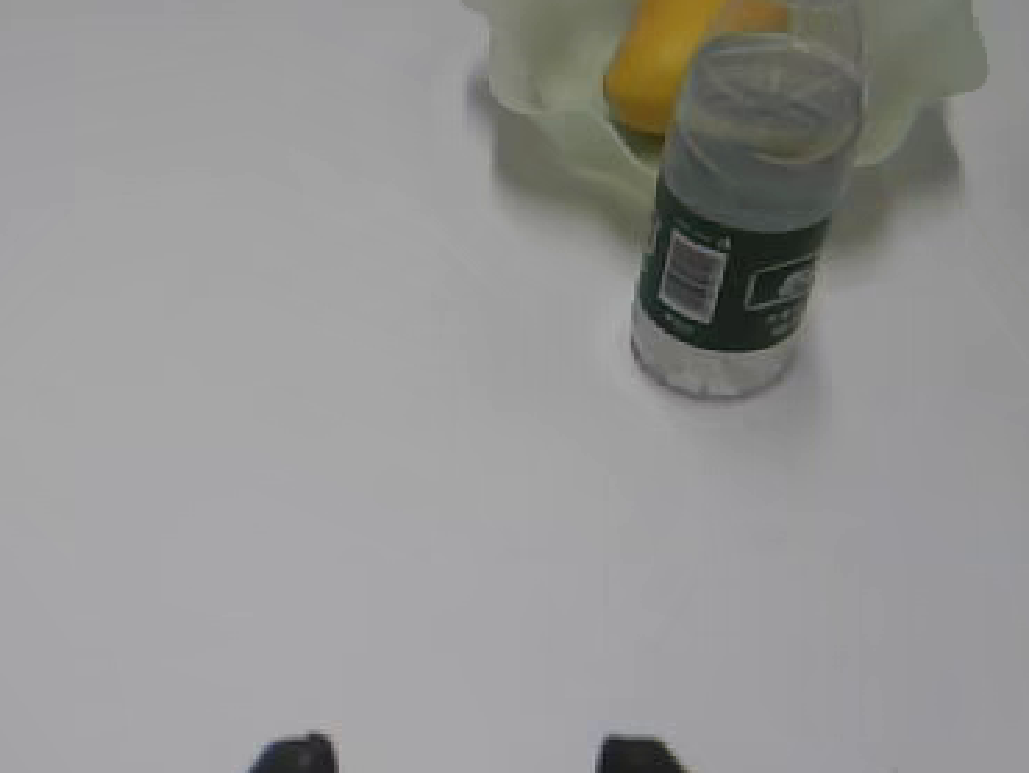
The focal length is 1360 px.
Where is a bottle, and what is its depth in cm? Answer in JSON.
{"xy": [768, 123], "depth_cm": 40.8}
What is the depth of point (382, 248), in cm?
53.7
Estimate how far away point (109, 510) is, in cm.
44.7
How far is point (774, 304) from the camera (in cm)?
45.2
